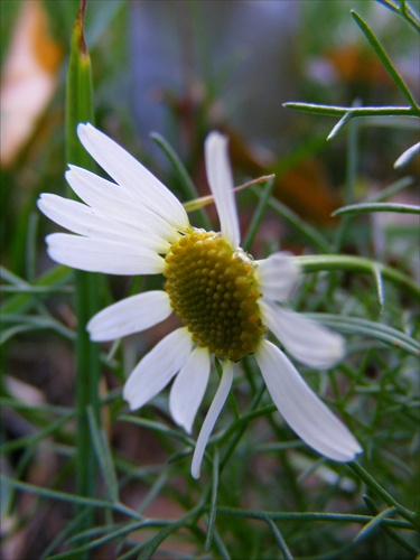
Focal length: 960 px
Q: Do you know how wide the wilted petal @ (95, 223) is? Reply in plain English.
A: Something like 0.5 cm.
Q: What's the end-to-end length of the daisy flower? Reply in plain English.
A: Approximately 3.5 cm.
Q: At what distance from the camera does the narrow green leaf @ (213, 501) appear? Reply in plain English.
A: I'd say 8.0 cm.
Q: So how far away from us is the daisy flower in this picture? Reply in plain English.
A: 8.2 cm or so.
Q: Length of the straight line joining the narrow green leaf @ (213, 501) and the wilted petal @ (95, 223)? Reply in plain English.
A: roughly 2.5 cm
